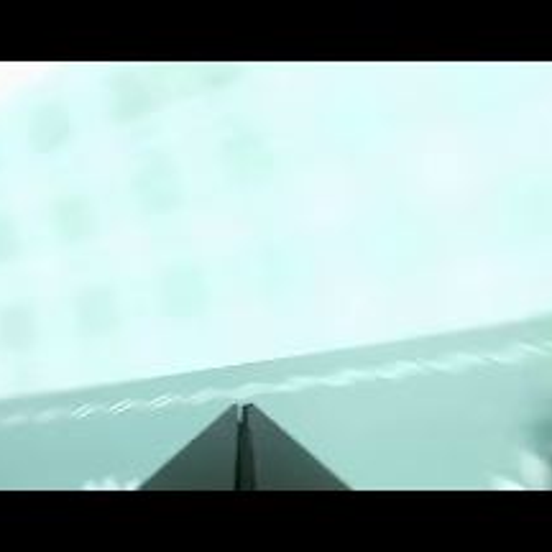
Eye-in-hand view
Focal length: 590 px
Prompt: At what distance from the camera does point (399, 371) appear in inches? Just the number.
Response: 15.2

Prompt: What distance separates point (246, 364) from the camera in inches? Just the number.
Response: 16.5

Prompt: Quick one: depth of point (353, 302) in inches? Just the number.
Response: 15.6

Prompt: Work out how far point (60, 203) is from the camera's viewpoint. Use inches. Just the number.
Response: 18.4

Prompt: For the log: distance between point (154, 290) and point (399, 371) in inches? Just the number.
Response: 7.5

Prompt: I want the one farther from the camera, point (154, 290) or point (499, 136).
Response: point (154, 290)

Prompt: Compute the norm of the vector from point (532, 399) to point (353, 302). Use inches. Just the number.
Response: 4.8

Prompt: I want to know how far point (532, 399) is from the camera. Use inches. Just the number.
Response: 14.2

